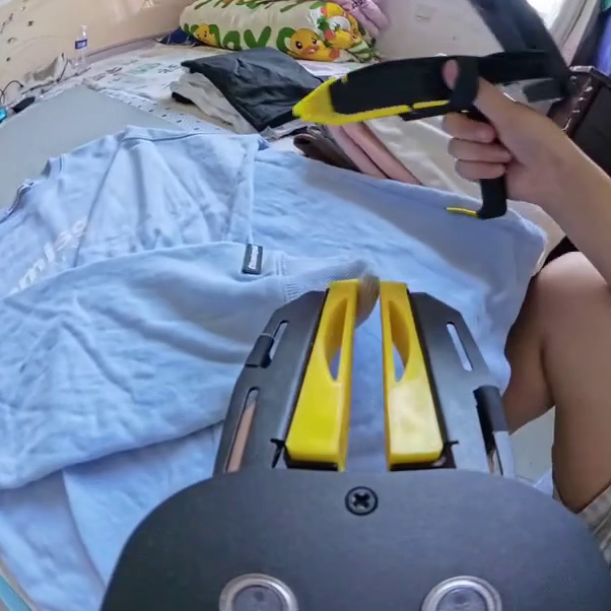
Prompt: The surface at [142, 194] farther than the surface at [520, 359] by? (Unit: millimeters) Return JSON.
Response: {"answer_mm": 42}

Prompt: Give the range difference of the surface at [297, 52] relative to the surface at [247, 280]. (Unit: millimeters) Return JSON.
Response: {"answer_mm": 666}

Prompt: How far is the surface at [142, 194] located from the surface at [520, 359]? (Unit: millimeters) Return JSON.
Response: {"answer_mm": 506}

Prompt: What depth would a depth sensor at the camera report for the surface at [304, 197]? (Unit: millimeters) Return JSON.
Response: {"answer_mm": 328}

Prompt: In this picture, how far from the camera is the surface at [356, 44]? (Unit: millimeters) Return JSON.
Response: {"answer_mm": 986}

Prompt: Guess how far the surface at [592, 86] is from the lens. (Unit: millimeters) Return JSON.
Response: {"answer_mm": 394}

